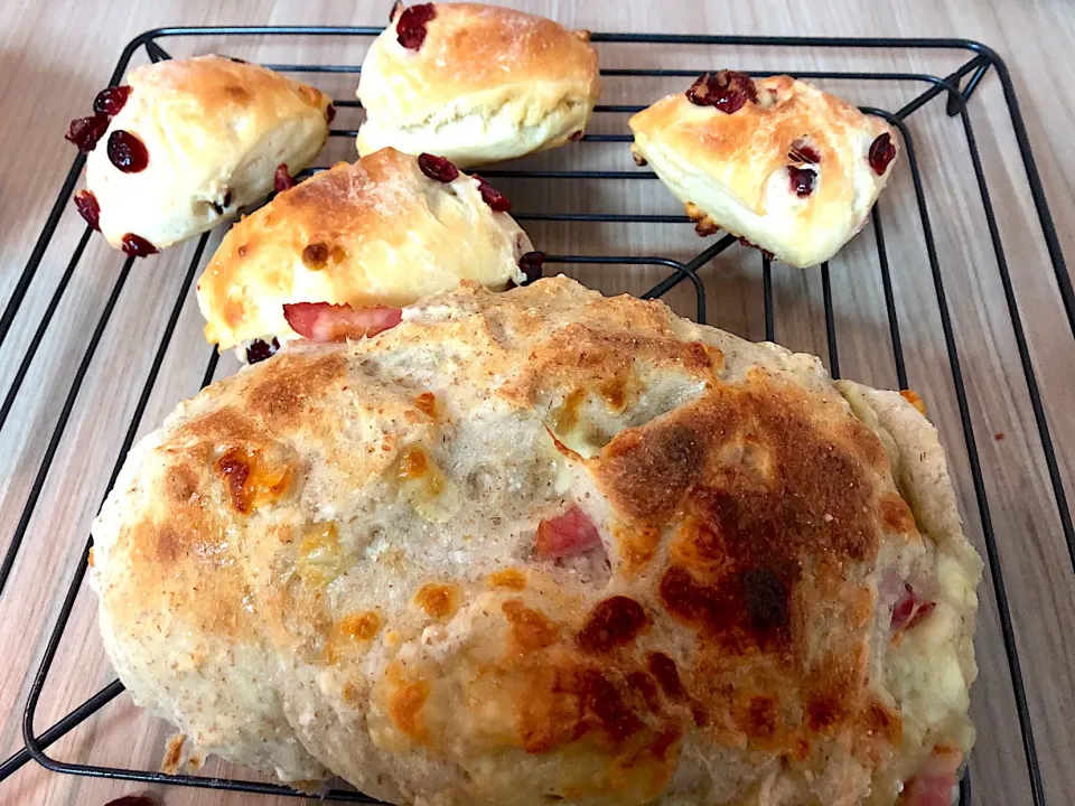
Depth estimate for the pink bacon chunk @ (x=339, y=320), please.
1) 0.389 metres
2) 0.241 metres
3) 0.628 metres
2) 0.241 metres
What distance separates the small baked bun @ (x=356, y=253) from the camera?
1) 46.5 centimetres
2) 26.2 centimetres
2) 26.2 centimetres
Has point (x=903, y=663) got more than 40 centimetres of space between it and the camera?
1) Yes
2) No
2) No
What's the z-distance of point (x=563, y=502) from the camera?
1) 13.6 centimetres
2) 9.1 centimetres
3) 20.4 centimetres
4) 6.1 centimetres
3) 20.4 centimetres
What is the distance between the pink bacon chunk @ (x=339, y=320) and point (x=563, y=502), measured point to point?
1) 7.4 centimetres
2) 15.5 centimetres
1) 7.4 centimetres
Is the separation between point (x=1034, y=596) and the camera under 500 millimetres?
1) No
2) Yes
2) Yes
